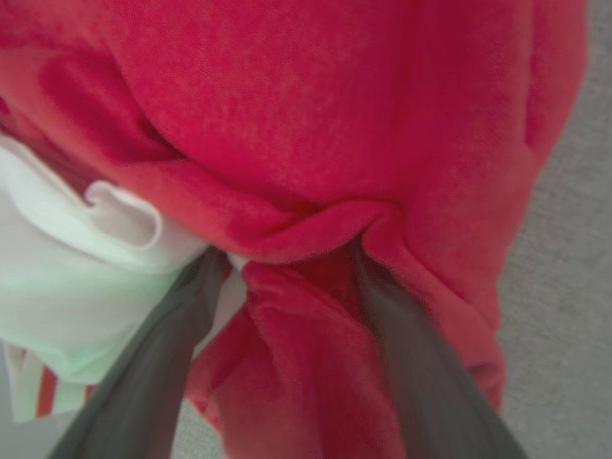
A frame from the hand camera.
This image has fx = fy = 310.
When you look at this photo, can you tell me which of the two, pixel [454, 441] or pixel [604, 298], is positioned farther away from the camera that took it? pixel [604, 298]
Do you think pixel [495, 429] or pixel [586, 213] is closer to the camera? pixel [495, 429]
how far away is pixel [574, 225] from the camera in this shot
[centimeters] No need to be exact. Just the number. 7
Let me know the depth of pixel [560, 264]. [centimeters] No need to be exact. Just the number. 8
